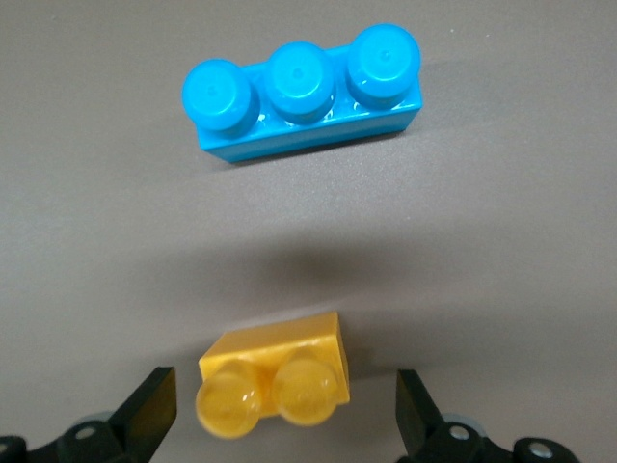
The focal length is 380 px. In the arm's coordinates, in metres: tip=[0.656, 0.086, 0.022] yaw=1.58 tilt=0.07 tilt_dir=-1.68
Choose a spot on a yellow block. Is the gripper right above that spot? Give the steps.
Yellow block: pixel (283, 368)
Where the gripper would land: (288, 376)
Offset right in the picture: about 0.001 m
Offset up in the picture: about 0.012 m
Picture right, in the arm's axes = (cos(yaw), sin(yaw)) = (cos(1.58), sin(1.58)) = (-0.009, 1.000)
Picture up, in the arm's axes = (-sin(yaw), cos(yaw)) = (-1.000, -0.009)
Move = offset right * picture right + offset up * picture up = 0.001 * (-0.009, 1.000) + 0.012 * (-1.000, -0.009) = (-0.012, 0.001) m
New position = tip + move = (0.656, 0.086) + (-0.012, 0.001) = (0.644, 0.087) m
Distance to move = sqrt((-0.012)^2 + 0.001^2) = 0.012 m
Lined up (within 0.02 m)? 0.012 < 0.02, so yes
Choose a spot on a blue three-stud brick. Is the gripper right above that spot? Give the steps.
Blue three-stud brick: pixel (311, 95)
Where the gripper would land: (288, 376)
Offset right in the picture: about 0.014 m
Offset up in the picture: about 0.116 m
Picture right, in the arm's axes = (cos(yaw), sin(yaw)) = (cos(1.58), sin(1.58)) = (-0.009, 1.000)
Picture up, in the arm's axes = (-sin(yaw), cos(yaw)) = (-1.000, -0.009)
Move = offset right * picture right + offset up * picture up = 0.014 * (-0.009, 1.000) + 0.116 * (-1.000, -0.009) = (-0.116, 0.013) m
New position = tip + move = (0.656, 0.086) + (-0.116, 0.013) = (0.540, 0.099) m
Distance to move = sqrt((-0.116)^2 + 0.013^2) = 0.117 m
Lined up (within 0.02 m)? 0.117 >= 0.02, so no
